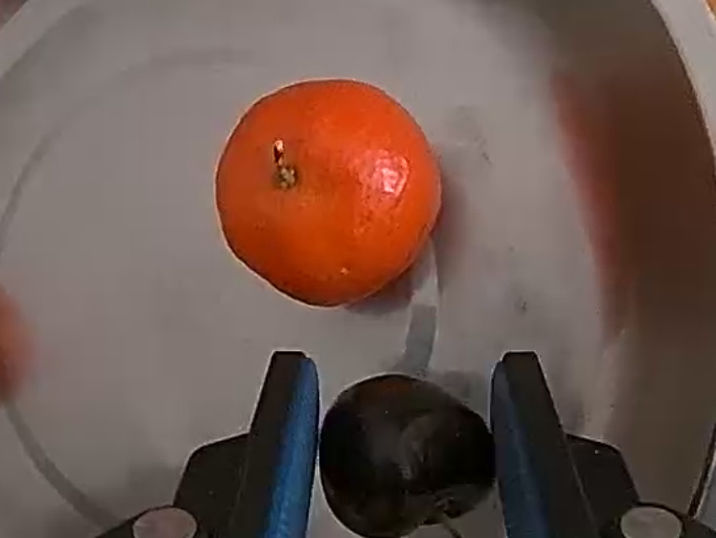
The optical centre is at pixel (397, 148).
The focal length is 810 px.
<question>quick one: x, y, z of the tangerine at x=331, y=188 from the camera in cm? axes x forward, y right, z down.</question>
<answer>13.3, -1.1, 0.3</answer>
